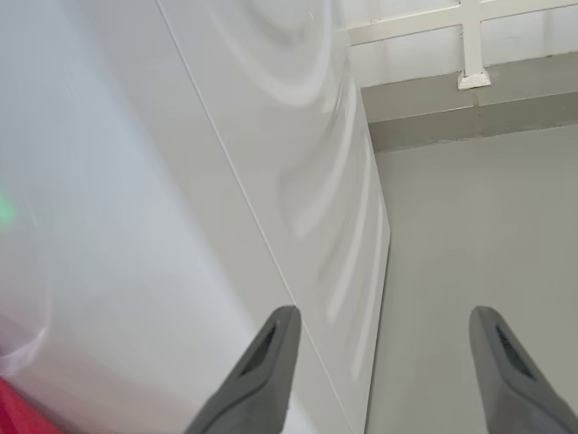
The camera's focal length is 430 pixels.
nearer item, point (117, 266) vs point (8, 24) ... point (8, 24)
point (355, 167) camera distance (mm) ... 556
viewer distance to point (232, 105) (mm) ... 278
distance point (355, 167) to point (8, 24) (mm) ... 412
est. distance point (232, 105) to point (315, 385) (mm) ... 215
